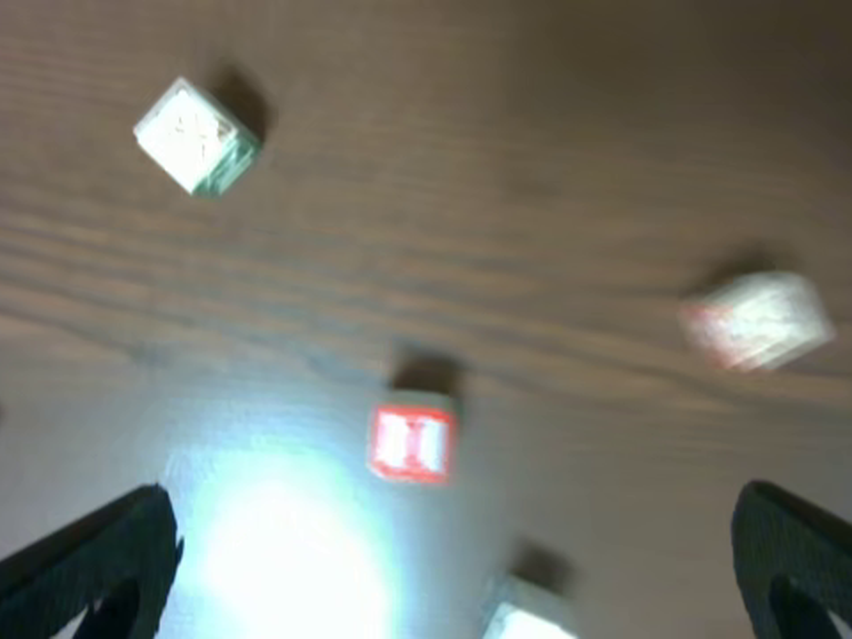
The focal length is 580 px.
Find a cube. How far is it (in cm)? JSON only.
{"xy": [190, 134], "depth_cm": 22.8}
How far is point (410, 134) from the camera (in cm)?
25.8
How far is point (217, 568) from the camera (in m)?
0.276
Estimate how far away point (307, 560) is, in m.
0.277
